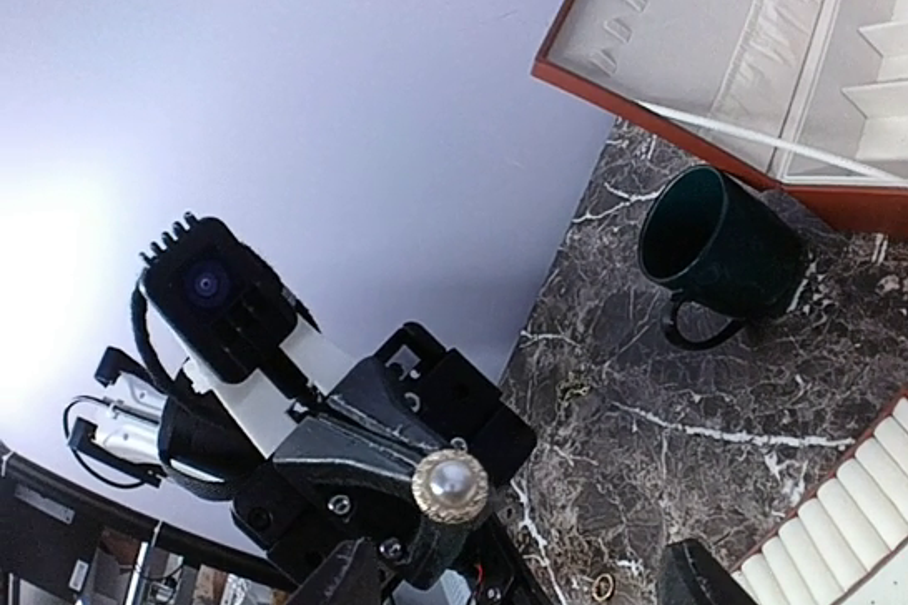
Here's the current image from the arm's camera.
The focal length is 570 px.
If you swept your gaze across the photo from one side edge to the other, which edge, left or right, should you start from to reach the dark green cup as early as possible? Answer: right
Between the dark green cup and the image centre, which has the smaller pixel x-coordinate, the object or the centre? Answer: the centre
